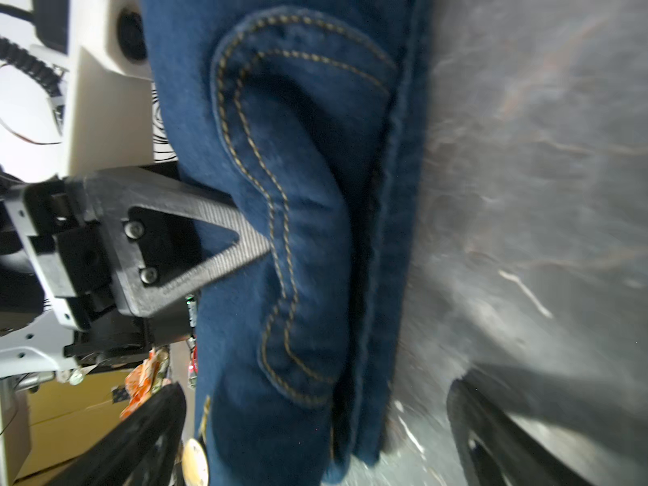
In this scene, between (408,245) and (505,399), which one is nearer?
(505,399)

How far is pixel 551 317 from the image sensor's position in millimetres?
74

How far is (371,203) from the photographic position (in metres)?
0.108

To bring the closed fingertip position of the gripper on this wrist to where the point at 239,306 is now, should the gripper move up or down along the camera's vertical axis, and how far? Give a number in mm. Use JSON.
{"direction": "up", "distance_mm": 26}

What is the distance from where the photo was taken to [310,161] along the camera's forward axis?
0.271 ft

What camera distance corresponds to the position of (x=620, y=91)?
62 mm

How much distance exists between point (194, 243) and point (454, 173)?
11.2cm

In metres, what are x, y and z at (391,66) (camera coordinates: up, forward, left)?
(0.051, 0.085, -0.021)

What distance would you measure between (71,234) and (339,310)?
0.374ft

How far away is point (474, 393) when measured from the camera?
0.087 meters

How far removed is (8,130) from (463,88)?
0.717m

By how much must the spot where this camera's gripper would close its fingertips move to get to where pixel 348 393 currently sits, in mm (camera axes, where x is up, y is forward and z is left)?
(-13, 27, -13)

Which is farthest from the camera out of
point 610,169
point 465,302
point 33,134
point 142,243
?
point 33,134

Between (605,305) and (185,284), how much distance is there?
0.144 meters

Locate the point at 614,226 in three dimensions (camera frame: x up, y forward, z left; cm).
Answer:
(0.4, 6.4, -6.6)

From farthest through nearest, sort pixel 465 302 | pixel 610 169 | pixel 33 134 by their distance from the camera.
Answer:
pixel 33 134
pixel 465 302
pixel 610 169

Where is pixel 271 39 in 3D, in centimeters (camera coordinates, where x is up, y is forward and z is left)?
(4.8, 6.8, 1.3)

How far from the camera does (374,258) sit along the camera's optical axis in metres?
0.110

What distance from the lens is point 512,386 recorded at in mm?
82

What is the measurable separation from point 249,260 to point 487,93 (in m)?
0.100

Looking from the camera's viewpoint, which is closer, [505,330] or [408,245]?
[505,330]

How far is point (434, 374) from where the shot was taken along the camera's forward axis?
10.2 cm

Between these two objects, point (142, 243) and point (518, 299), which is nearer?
point (518, 299)

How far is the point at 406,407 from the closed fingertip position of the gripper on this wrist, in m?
0.042

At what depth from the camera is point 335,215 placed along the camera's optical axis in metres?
0.089

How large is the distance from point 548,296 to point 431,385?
0.167 ft

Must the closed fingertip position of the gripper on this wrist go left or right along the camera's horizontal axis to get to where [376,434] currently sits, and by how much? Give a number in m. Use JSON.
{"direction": "right", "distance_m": 0.026}
